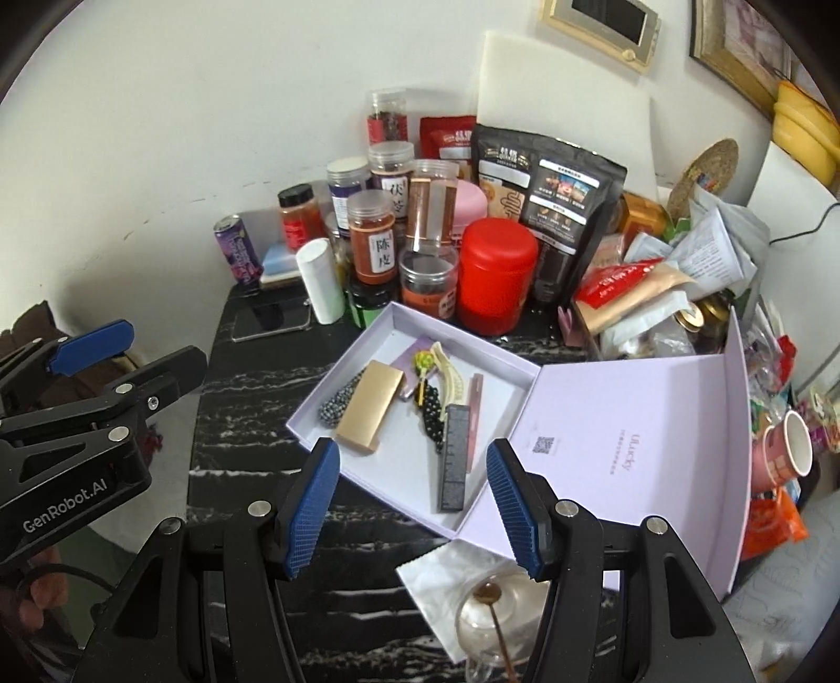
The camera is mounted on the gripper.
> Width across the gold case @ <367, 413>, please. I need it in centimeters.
It's about 4.5 centimeters across.
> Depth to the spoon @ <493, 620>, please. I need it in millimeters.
About 240 millimeters from the camera.
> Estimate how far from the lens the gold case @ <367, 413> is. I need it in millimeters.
That's 358 millimeters.
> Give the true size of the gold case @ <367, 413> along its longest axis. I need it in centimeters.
Around 10.5 centimeters, longest side.
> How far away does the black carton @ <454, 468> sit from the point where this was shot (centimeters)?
Approximately 32.8 centimeters.
